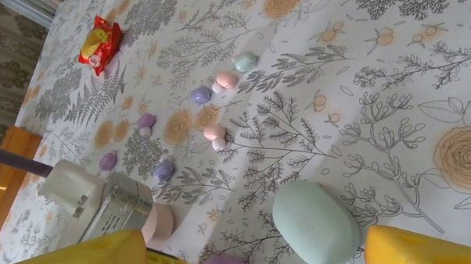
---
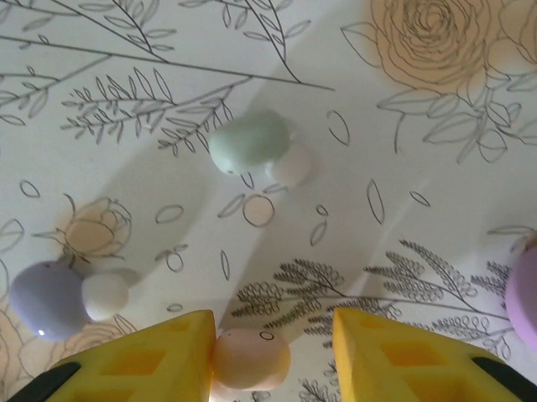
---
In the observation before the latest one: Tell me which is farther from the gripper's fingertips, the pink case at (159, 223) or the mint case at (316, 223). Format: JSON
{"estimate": "pink case"}

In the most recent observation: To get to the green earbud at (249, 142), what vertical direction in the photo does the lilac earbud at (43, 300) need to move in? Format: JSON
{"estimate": "up"}

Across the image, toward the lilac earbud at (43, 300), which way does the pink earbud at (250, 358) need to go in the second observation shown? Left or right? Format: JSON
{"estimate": "left"}

